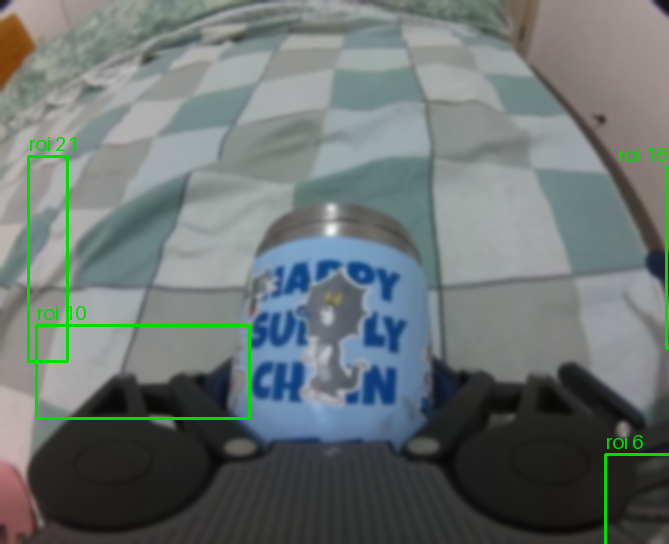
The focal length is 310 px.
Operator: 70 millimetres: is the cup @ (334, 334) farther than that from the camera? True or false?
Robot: true
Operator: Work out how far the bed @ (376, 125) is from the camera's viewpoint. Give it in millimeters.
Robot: The distance from the camera to the bed @ (376, 125) comes out to 259 millimetres.
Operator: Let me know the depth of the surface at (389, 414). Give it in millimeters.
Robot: Along the camera's viewing axis, the surface at (389, 414) is 84 millimetres out.
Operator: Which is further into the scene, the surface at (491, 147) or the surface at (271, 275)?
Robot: Comparing how far the surface at (491, 147) and the surface at (271, 275) are from the camera, the farther is the surface at (491, 147).
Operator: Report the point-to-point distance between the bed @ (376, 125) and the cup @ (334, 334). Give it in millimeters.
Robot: The vector from the bed @ (376, 125) to the cup @ (334, 334) has a length of 231 millimetres.
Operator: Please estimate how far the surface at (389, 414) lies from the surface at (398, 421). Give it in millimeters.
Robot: Going straight from the surface at (389, 414) to the surface at (398, 421) covers 4 millimetres.
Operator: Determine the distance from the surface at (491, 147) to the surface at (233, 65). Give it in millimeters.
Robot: Going straight from the surface at (491, 147) to the surface at (233, 65) covers 387 millimetres.
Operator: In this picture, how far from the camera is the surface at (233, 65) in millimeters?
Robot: The surface at (233, 65) lies at roughly 375 millimetres from the camera.
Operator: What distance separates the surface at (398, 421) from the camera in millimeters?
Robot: In this image, the depth of the surface at (398, 421) is roughly 84 millimetres.
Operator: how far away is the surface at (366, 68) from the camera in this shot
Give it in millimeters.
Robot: Relative to the camera, the surface at (366, 68) sits at a depth of 331 millimetres.
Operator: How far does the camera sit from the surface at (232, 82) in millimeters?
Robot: The surface at (232, 82) has a depth from the camera of 344 millimetres.
